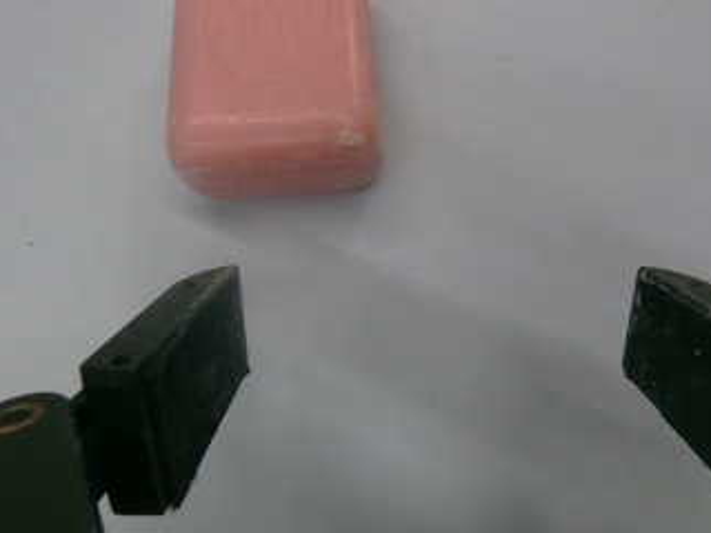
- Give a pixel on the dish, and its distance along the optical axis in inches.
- Not in this picture.
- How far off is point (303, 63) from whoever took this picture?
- 4.7 inches.
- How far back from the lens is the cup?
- Cup not found.
